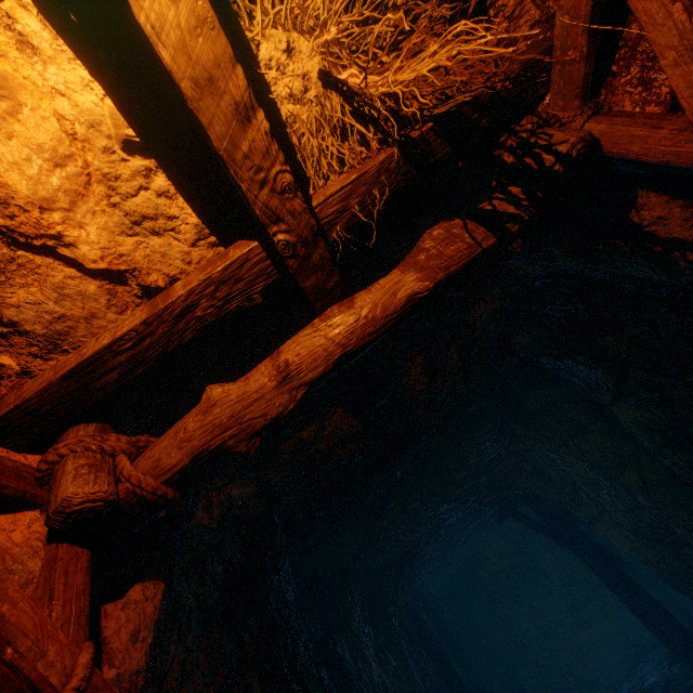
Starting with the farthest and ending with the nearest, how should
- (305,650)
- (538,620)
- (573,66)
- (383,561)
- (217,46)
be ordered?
(538,620), (383,561), (305,650), (573,66), (217,46)

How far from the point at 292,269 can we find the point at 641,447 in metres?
5.55

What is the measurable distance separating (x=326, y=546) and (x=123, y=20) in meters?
6.35

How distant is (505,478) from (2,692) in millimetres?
8602

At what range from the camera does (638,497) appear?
542 cm

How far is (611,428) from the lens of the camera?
5168 mm

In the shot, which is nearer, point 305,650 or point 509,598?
point 305,650

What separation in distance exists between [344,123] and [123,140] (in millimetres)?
1250

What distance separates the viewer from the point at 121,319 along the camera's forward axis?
2.03 meters

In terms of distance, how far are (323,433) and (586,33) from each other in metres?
3.82

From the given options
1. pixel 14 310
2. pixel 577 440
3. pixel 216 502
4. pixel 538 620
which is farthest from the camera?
pixel 538 620

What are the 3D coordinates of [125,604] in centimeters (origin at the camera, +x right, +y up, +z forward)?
(-143, -167, 224)

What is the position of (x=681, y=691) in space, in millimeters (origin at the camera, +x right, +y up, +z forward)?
(6683, -6878, 6910)

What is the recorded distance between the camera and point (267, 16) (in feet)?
5.72

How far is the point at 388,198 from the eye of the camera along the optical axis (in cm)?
231

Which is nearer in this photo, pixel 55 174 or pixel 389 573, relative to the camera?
pixel 55 174

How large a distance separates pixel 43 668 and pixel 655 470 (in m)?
6.43

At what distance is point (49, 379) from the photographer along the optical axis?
6.24 feet

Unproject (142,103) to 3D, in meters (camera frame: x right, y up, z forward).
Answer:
(-1.03, 1.22, 1.74)

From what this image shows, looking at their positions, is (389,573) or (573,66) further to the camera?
(389,573)

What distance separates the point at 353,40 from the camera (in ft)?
6.51

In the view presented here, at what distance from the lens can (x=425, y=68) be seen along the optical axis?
1329 mm

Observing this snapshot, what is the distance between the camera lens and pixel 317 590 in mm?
5840
